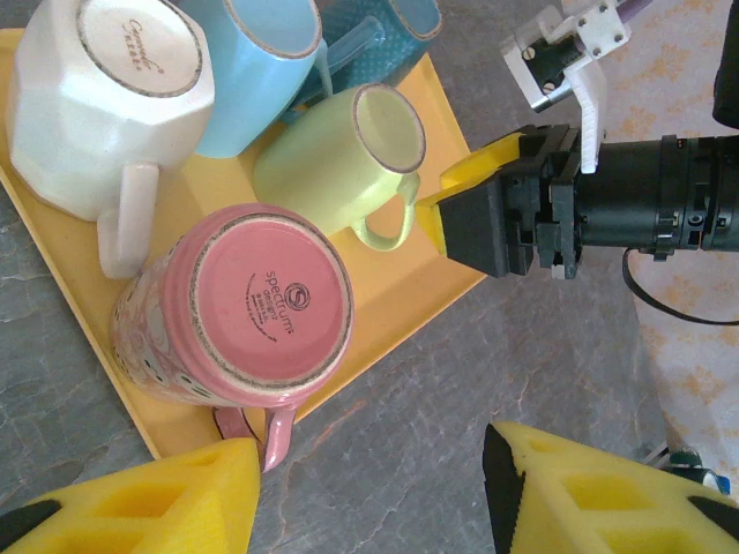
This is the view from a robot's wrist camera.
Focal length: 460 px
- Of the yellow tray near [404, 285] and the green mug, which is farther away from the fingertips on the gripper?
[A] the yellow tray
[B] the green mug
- [A]
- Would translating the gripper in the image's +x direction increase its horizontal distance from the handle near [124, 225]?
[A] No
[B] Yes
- [B]
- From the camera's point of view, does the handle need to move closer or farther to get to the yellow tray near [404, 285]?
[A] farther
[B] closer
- [A]
